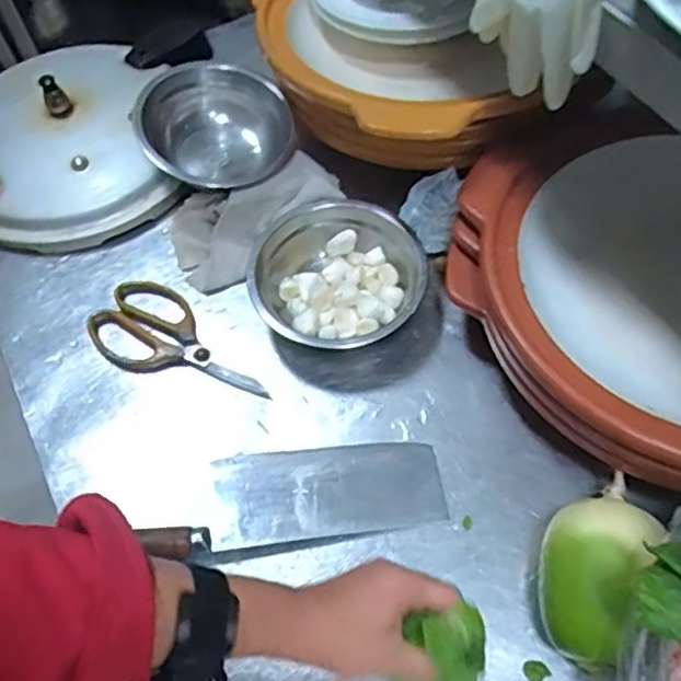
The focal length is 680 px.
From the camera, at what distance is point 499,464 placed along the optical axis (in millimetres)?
624

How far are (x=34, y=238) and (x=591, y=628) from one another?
0.669 metres

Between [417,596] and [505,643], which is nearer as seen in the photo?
[417,596]

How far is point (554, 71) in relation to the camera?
1.600ft

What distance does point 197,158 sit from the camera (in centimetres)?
78.2

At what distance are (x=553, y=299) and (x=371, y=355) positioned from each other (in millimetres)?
183

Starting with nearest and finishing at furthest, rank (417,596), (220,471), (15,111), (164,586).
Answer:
(164,586) < (417,596) < (220,471) < (15,111)

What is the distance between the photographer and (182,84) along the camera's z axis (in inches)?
29.75

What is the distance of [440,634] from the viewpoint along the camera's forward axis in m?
0.426

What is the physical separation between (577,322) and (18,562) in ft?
1.596

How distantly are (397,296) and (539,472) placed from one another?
0.219 m

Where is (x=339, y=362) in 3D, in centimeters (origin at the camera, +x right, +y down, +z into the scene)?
(-0.1, 2.2, 67.7)

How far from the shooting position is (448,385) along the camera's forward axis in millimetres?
659

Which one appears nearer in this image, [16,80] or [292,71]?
[292,71]

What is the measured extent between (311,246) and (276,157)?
110mm

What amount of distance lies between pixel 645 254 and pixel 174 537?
54.1 centimetres

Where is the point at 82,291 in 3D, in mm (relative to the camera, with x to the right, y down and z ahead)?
(-279, -53, 735)

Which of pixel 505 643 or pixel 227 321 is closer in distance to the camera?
pixel 505 643

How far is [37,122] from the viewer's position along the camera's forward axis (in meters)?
0.782

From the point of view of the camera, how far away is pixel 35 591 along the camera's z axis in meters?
0.355

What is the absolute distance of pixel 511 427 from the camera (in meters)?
0.642

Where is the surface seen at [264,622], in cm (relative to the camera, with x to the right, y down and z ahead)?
(-4.7, 17.6, 42.3)

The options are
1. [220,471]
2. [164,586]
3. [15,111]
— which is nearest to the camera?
[164,586]
